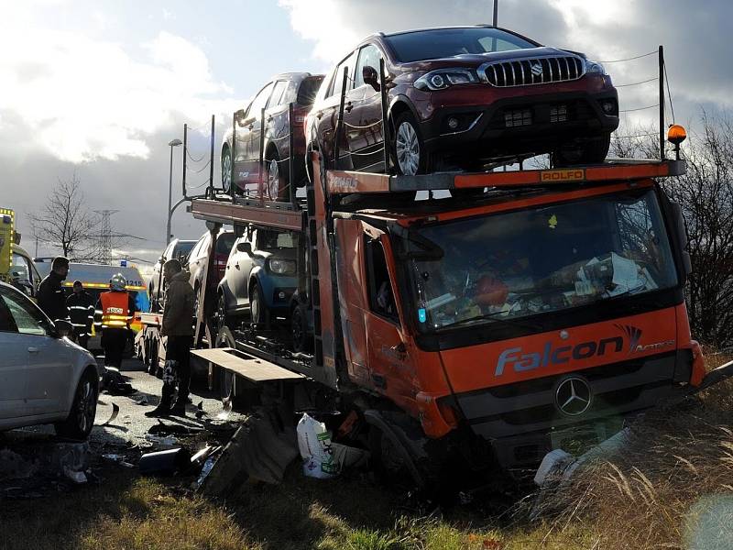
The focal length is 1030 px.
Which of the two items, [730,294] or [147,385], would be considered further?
[730,294]

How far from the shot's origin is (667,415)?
7.02 m

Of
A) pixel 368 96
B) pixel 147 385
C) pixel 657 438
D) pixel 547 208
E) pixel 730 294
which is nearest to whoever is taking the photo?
pixel 657 438

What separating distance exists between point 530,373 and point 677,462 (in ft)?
5.45

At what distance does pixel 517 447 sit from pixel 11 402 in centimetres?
439

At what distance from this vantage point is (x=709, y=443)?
5.82 m

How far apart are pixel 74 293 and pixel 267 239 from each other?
19.3 feet

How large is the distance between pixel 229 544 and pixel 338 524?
0.84m

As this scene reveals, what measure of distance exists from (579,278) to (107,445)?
520cm

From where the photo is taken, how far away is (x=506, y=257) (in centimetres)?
732

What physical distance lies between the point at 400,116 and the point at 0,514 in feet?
13.8

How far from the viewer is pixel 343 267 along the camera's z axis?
840cm

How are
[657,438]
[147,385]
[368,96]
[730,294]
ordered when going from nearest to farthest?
[657,438]
[368,96]
[147,385]
[730,294]

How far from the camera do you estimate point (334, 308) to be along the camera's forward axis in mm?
8664

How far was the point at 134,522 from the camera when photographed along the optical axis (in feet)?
22.5

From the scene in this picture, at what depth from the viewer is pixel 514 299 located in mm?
7254

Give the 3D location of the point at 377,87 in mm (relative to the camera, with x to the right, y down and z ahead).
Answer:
(96, -1572, 8617)

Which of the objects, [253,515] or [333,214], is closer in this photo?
[253,515]

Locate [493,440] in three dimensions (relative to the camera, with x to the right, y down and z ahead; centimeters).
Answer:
(86, 112, 698)

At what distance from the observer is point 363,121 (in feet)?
29.7

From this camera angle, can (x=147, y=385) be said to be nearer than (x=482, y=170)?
No

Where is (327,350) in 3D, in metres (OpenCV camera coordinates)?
(-0.34, 0.65, 8.89)

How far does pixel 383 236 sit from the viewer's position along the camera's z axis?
736 cm
